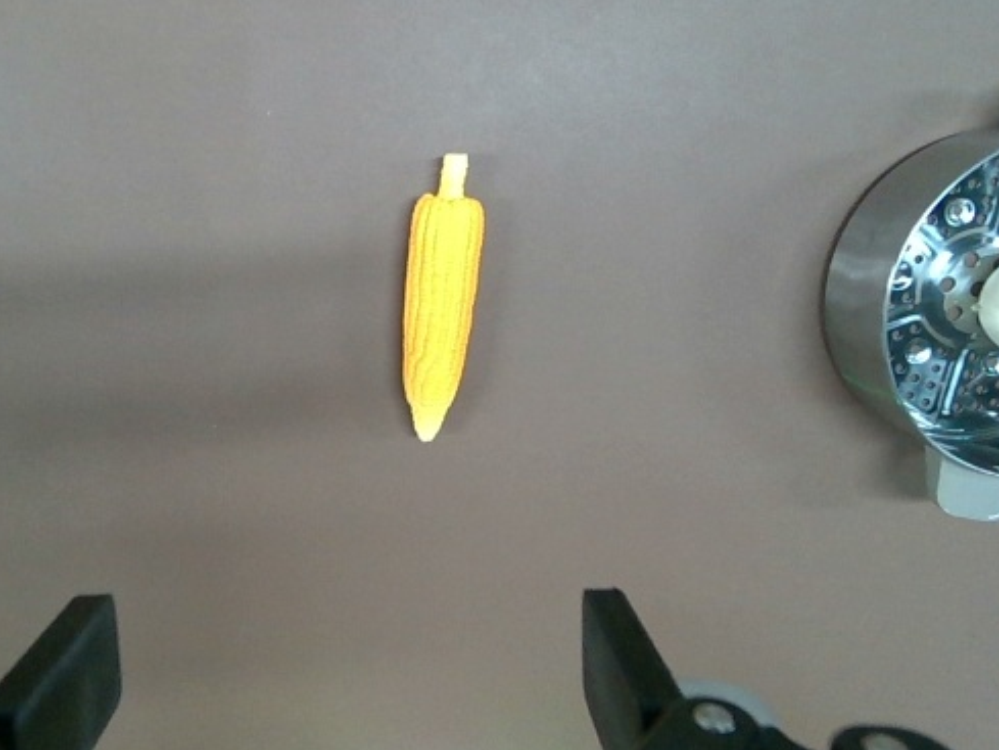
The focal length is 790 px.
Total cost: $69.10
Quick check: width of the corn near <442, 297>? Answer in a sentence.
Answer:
Width-wise, the corn near <442, 297> comes in at 5 centimeters.
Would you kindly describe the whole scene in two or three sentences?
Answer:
A yellow ear of corn, which looks like a toy, lies on a plain grey-brown surface. On the right, partly out of view, is a round metallic object with a shiny, perforated face and a pale part beneath it. Dark gripper fingers are visible along the bottom edge.
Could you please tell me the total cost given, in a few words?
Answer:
$69.10
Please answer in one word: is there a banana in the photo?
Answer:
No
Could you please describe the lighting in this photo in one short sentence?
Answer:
The lighting is fairly soft and uneven, with faint shadows across the surface.
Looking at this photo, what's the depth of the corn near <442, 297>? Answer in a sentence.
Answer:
The corn near <442, 297> appears at a camera distance of 55 centimeters.
